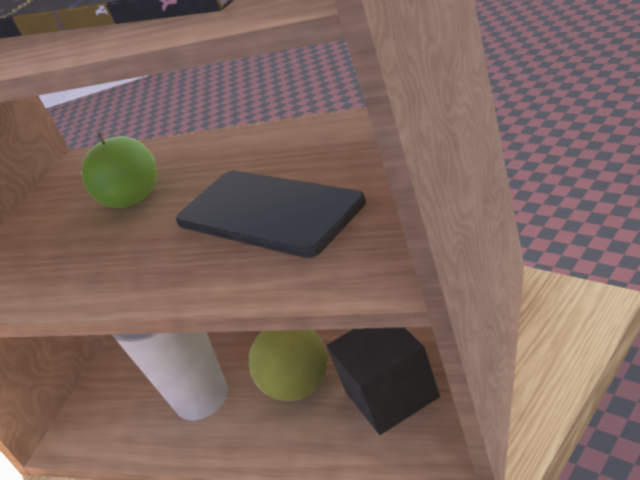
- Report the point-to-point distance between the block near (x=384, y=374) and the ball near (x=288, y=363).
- 85 mm
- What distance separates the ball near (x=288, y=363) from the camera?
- 608 mm
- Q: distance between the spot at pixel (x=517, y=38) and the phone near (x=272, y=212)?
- 2225 mm
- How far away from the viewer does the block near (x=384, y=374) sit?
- 565 mm
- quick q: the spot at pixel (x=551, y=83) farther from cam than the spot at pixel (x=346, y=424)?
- yes
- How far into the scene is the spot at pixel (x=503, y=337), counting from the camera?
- 579 mm
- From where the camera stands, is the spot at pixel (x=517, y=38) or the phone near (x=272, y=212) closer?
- the phone near (x=272, y=212)
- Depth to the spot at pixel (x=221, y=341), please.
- 740 mm
